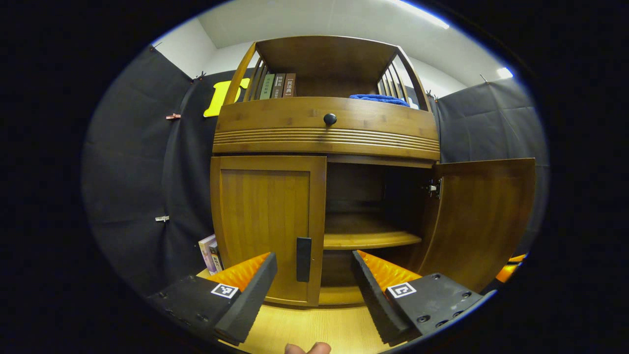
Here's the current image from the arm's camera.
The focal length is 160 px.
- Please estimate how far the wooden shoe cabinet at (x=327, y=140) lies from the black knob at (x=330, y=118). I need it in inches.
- ~2.1 inches.
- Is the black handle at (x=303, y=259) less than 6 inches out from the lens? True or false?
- False.
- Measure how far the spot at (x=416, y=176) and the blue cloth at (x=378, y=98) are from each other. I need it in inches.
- ~10.8 inches.
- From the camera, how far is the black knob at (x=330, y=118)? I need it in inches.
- ~11.3 inches.
